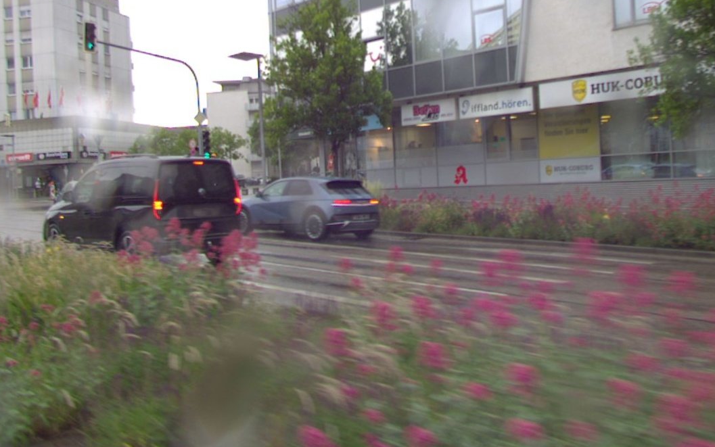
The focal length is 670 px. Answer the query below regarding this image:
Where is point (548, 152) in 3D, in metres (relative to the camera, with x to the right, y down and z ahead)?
(7.74, -2.79, 26.96)

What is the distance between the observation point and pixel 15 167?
6799 cm

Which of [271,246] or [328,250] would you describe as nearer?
[328,250]

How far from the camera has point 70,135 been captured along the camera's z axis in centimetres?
6868

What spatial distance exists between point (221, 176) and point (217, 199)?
361 mm

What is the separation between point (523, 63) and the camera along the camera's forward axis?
83.1 ft

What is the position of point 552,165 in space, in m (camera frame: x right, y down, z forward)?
(7.88, -2.28, 26.91)

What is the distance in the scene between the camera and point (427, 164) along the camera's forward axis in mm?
31549

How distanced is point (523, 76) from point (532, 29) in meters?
1.74

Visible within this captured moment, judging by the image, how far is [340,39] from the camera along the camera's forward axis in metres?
26.7

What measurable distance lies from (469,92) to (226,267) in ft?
65.3

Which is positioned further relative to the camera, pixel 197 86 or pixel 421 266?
pixel 197 86

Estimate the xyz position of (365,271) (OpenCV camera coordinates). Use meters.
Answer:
(0.13, 0.70, 10.32)

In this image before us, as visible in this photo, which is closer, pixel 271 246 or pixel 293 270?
pixel 293 270

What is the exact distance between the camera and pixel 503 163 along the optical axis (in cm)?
2853

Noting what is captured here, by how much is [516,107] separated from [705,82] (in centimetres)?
870

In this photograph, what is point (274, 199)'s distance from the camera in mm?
17574

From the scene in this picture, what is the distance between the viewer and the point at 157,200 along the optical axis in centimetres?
1014

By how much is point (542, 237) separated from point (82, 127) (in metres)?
64.1

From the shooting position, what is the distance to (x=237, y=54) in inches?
984

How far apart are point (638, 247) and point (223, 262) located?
320 inches

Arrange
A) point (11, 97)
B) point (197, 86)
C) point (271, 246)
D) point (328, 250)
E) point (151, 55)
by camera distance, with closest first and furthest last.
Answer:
1. point (328, 250)
2. point (271, 246)
3. point (151, 55)
4. point (197, 86)
5. point (11, 97)

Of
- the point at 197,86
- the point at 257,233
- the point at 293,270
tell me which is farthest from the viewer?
the point at 197,86
